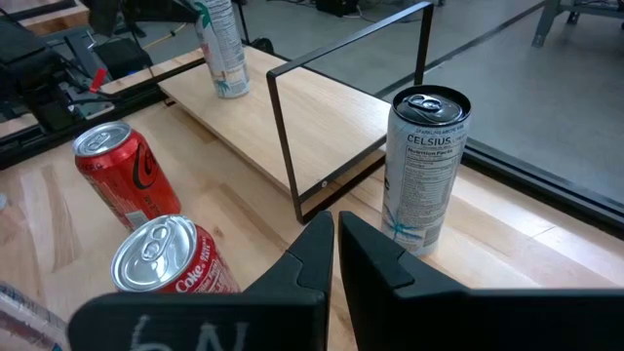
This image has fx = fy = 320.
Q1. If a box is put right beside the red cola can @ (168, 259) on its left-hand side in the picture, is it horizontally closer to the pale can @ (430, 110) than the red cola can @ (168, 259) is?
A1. no

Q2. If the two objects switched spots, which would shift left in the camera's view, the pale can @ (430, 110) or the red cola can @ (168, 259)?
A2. the pale can

